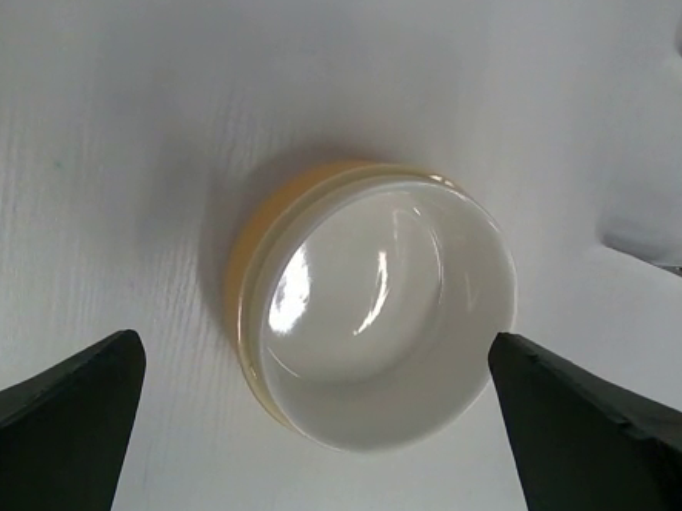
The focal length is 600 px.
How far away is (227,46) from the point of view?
0.231 m

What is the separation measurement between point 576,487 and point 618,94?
0.259 meters

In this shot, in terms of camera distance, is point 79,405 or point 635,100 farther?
point 635,100

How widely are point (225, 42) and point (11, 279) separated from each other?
0.396 feet

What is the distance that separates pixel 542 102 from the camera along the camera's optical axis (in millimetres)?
292

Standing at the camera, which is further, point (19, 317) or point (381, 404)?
point (381, 404)

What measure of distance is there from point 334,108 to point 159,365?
0.131 meters

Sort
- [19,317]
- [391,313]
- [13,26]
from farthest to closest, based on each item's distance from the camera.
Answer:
[391,313] > [19,317] > [13,26]

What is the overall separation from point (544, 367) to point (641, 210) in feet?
0.825

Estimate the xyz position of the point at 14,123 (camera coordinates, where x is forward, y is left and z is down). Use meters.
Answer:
(0.210, 0.115, -0.047)

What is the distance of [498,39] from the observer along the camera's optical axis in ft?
0.900

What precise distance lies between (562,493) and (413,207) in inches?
6.81

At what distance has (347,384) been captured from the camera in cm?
27.3

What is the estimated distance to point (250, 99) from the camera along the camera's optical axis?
23.9 cm

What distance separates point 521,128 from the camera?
29.1cm

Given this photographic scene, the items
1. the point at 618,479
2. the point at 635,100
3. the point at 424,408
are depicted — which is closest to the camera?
the point at 618,479

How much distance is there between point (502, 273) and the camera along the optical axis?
0.241 metres

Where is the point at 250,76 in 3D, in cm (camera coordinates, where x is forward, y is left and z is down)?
(23.7, 3.6, -7.0)

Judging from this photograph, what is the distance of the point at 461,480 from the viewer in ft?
1.085

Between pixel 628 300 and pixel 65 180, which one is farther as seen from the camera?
pixel 628 300

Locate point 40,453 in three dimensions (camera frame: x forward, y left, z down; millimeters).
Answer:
(93, 48, 32)

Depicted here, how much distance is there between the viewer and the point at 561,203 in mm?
310

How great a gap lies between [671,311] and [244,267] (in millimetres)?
276
